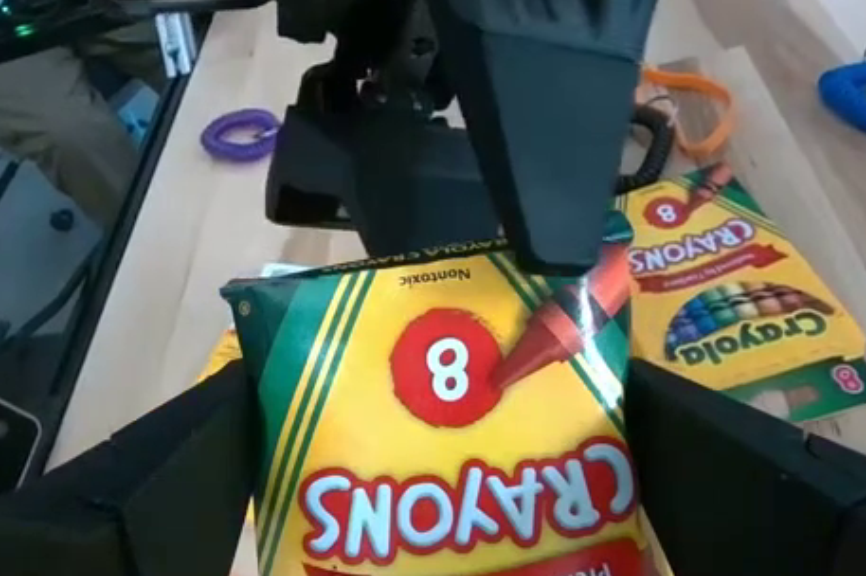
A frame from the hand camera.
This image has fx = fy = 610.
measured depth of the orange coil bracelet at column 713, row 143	28.5 centimetres.
